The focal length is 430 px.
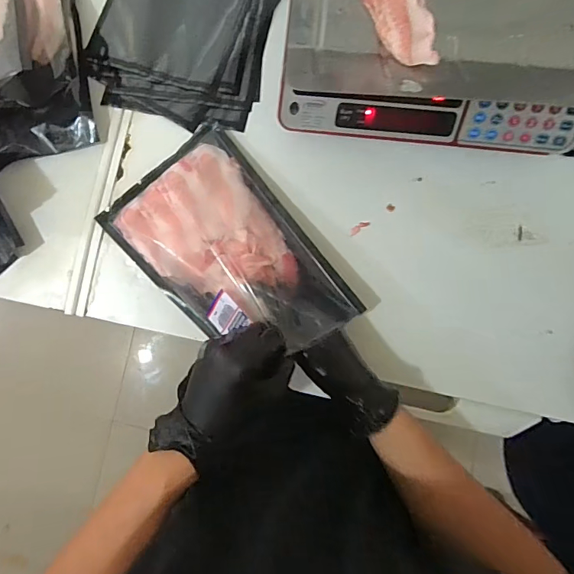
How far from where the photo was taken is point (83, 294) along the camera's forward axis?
52.6cm

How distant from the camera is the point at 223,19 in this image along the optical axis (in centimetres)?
53.5

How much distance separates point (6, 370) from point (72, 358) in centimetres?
26.1

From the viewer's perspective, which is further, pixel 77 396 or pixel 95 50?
pixel 77 396

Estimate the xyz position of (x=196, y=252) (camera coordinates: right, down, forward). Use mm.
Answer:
(-112, -43, 500)

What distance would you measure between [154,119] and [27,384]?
1.618 m

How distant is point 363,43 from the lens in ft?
1.450

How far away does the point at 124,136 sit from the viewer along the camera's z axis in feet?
1.712

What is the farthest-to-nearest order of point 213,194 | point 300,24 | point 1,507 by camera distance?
1. point 1,507
2. point 213,194
3. point 300,24

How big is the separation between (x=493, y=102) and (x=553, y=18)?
0.109 metres

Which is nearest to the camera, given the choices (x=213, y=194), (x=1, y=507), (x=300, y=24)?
(x=300, y=24)

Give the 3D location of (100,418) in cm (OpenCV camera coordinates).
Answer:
(-83.8, 56.7, 187.1)

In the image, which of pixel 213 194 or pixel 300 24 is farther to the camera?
pixel 213 194

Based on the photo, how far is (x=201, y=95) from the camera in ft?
1.729

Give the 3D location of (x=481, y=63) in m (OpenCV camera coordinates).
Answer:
(0.201, -0.241, 0.462)

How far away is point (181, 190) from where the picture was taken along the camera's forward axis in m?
0.503

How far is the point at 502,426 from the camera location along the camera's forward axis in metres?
0.563

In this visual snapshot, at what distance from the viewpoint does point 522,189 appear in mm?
583

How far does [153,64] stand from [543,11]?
467 mm

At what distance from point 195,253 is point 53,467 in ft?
5.598

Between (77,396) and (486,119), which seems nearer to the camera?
(486,119)

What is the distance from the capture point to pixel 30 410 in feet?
5.612

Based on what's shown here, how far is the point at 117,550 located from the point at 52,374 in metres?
1.637
